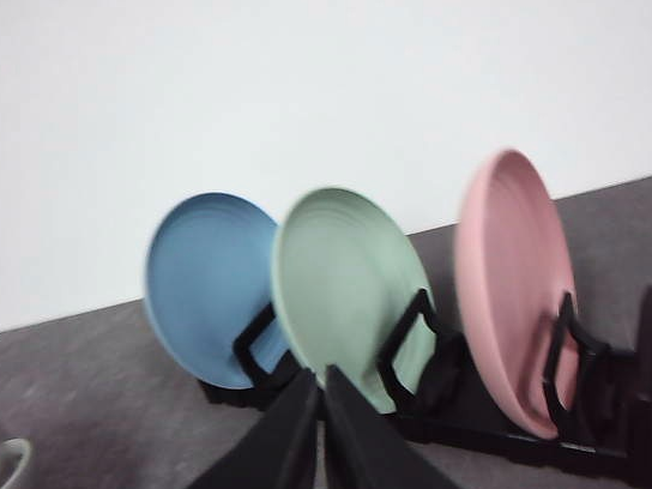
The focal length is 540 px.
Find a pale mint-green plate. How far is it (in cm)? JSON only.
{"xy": [346, 269], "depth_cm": 49.8}
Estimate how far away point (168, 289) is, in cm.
50.6
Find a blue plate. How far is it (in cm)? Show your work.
Location: (207, 267)
Endpoints: (189, 371), (226, 194)
Size in the image = sqrt((226 - 189)^2 + (371 - 194)^2) = 181 px
True size ≈ 18.7 cm
Distance = focal length * true size / size in the image = 540 * 18.7 / 181 = 55.8 cm
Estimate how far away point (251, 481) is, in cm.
7.8
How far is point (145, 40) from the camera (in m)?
0.708
